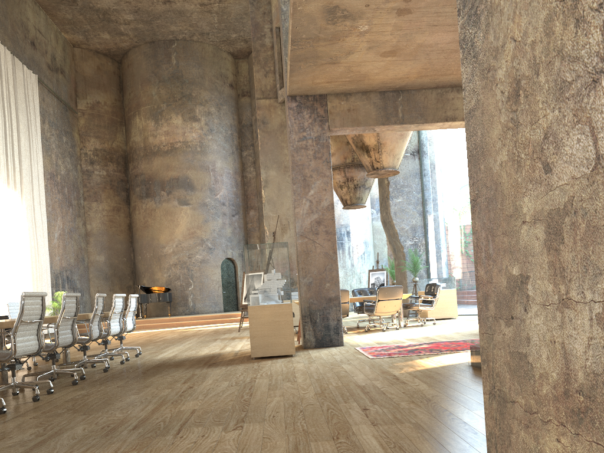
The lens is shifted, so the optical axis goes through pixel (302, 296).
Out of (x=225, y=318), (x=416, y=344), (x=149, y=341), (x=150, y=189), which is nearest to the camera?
(x=416, y=344)

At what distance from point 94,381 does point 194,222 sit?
15.9 meters

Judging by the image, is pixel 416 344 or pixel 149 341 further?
pixel 149 341

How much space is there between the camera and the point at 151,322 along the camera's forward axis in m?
18.9

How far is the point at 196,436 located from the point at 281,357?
12.8 feet

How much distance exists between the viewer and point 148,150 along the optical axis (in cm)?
2131

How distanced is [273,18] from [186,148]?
307 inches

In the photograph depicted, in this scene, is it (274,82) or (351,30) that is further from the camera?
(274,82)

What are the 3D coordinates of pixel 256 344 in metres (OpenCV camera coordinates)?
(-0.60, 0.64, 6.93)

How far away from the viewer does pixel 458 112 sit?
7.99 metres

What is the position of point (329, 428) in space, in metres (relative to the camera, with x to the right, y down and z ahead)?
(0.17, 0.80, 3.13)

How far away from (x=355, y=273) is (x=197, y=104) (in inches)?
377

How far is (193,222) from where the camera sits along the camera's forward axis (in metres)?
21.2

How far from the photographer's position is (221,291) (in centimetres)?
2155

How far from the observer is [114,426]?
3.57 m

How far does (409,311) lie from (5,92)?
13.1 meters

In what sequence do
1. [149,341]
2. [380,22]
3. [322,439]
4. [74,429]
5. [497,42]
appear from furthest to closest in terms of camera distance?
[149,341] → [380,22] → [74,429] → [322,439] → [497,42]

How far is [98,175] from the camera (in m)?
21.5

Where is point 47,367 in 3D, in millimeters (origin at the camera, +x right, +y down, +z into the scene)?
(-3832, 1063, 7803)

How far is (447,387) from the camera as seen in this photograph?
4.16 meters

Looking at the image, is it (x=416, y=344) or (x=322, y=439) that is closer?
(x=322, y=439)

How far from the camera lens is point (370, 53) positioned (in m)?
6.66

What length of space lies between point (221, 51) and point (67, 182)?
28.2 ft
